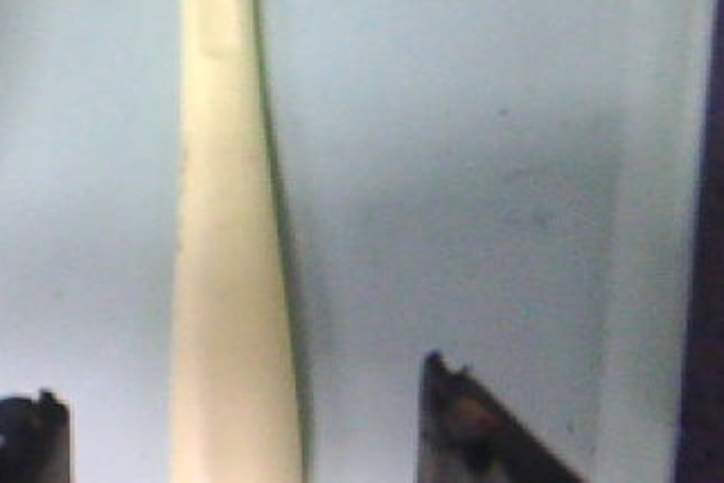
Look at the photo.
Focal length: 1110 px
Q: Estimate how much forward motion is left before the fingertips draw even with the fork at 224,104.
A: 7.8 centimetres
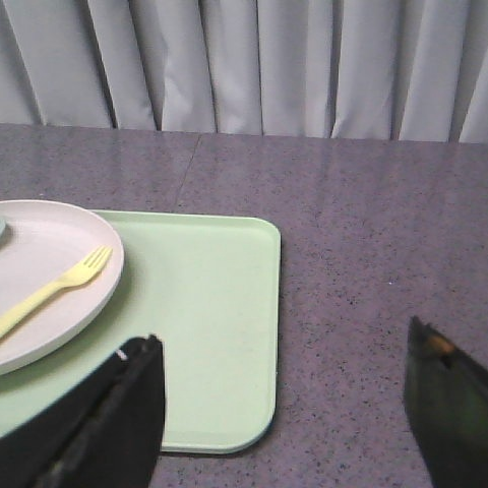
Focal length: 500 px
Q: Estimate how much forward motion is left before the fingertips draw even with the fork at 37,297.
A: 28.0 centimetres
